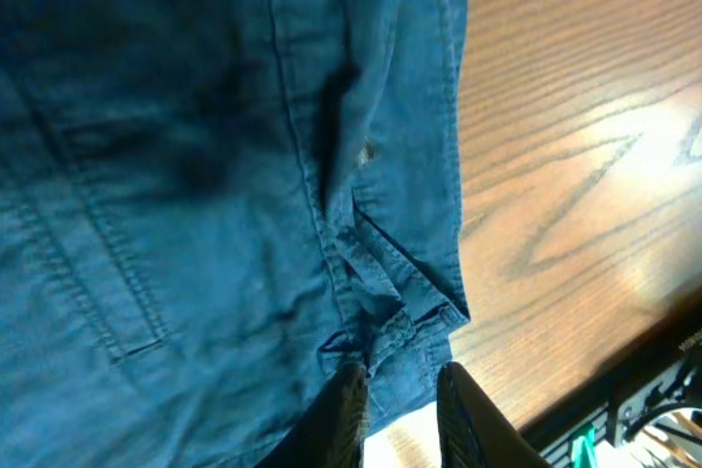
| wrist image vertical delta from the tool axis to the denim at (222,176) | up by 1 inch |
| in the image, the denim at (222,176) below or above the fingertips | above |
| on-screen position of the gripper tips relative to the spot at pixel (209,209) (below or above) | below |
